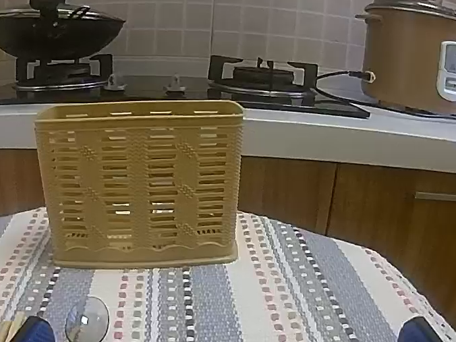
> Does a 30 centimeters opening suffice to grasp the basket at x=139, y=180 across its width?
Yes.
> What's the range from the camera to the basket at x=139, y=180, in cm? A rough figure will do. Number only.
35
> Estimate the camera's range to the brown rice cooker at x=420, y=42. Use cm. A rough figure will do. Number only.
72
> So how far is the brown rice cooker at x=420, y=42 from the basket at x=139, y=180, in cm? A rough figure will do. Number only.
67
